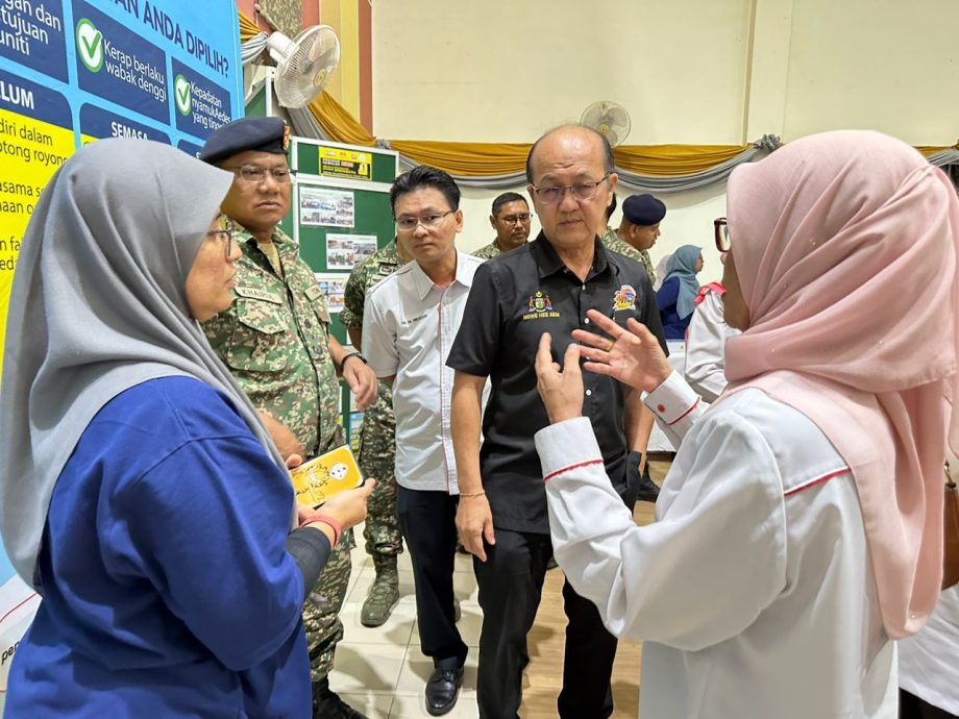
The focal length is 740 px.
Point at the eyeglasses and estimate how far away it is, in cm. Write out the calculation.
Location: (574, 189)
Edges: (537, 196), (611, 173)
Size in the image = √((611 - 537)² + (196 - 173)²) = 77 px
Physical size ≈ 14.2 cm
Depth = focal length × physical size / size in the image = 740 × 14.2 / 77 = 136.5 cm
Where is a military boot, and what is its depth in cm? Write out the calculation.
Location: (382, 592)
Edges: (372, 625), (392, 554)
Size in the image = √((392 - 372)² + (625 - 554)²) = 74 px
Physical size ≈ 21.3 cm
Depth = focal length × physical size / size in the image = 740 × 21.3 / 74 = 213.0 cm
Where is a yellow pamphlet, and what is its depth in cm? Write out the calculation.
Location: (325, 476)
Edges: (295, 491), (355, 462)
Size in the image = √((355 - 295)² + (491 - 462)²) = 67 px
Physical size ≈ 10.5 cm
Depth = focal length × physical size / size in the image = 740 × 10.5 / 67 = 116.0 cm
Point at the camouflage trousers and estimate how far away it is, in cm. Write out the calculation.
Location: (384, 476)
Edges: (379, 385), (382, 555)
Size in the image = √((382 - 379)² + (555 - 385)²) = 170 px
Physical size ≈ 50.3 cm
Depth = focal length × physical size / size in the image = 740 × 50.3 / 170 = 219.0 cm
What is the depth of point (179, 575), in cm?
84.5
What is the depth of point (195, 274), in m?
0.953
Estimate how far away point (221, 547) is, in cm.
85.4
